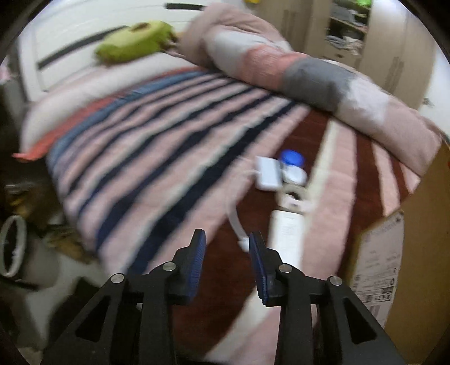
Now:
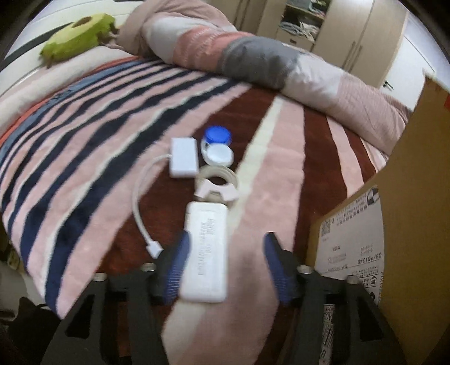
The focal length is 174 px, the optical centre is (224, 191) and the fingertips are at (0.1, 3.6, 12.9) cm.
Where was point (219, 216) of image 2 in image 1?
[297, 222]
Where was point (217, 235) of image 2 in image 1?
[295, 236]
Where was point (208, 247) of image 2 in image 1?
[289, 245]
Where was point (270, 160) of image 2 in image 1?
[330, 182]
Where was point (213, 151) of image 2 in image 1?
[291, 172]
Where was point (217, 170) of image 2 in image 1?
[294, 187]
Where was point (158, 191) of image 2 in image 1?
[248, 199]
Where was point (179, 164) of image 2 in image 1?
[266, 180]
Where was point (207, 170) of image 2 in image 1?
[287, 187]
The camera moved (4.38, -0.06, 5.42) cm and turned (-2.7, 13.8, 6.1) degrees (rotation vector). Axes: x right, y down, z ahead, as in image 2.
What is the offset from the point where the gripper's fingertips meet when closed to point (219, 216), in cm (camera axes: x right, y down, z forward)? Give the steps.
In image 1: (297, 222)
Lens distortion: too large to triangulate
Depth by eye ≈ 14.6 cm
Right of the camera = (x − centre x) × depth ÷ focal length = (219 − 224) × 14.6 ÷ 174 = -0.4 cm
Down from the camera = (y − centre y) × depth ÷ focal length = (216 − 191) × 14.6 ÷ 174 = 2.1 cm
Offset = (right, down, depth) − fingertips = (-0.4, 2.1, 14.6) − (0.1, 3.6, 12.9) = (-0.5, -1.5, 1.7) cm
Would closing now pinch that exact spot? no
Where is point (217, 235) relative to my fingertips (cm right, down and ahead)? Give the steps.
In image 1: (295, 236)
Lens distortion: too large to triangulate
Depth by eye ≈ 13.6 cm
Right of the camera = (x − centre x) × depth ÷ focal length = (217 − 224) × 13.6 ÷ 174 = -0.5 cm
Down from the camera = (y − centre y) × depth ÷ focal length = (235 − 191) × 13.6 ÷ 174 = 3.4 cm
Offset = (right, down, depth) − fingertips = (-0.5, 3.4, 13.6) − (0.1, 3.6, 12.9) = (-0.6, -0.2, 0.7) cm
Would closing now pinch that exact spot? maybe
